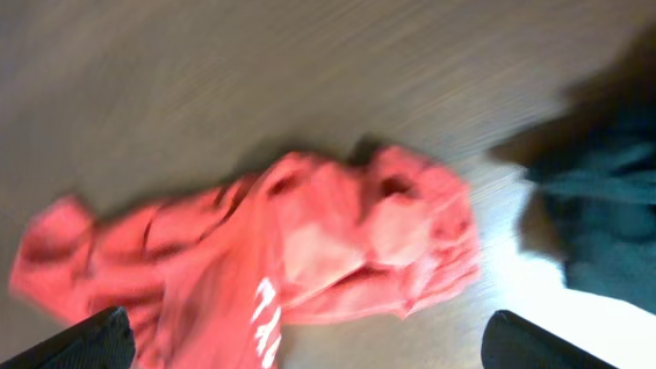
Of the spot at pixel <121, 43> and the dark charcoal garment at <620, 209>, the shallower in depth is the dark charcoal garment at <620, 209>.
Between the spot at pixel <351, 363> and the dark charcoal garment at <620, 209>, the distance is 28.3 cm.
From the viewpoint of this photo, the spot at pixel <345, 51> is 34.7 cm away.
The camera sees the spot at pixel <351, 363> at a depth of 39.9 cm.
